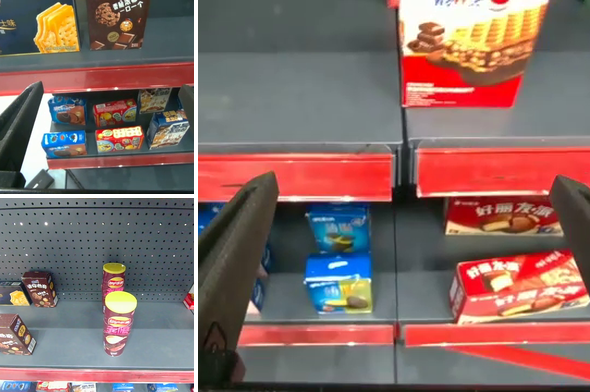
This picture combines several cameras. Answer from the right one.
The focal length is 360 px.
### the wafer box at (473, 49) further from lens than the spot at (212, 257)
yep

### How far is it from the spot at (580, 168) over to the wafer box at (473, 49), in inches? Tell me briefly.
Close to 4.9 inches.

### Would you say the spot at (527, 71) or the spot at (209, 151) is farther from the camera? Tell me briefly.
The spot at (527, 71) is farther.

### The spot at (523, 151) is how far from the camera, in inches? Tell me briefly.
The spot at (523, 151) sits about 10.8 inches away.

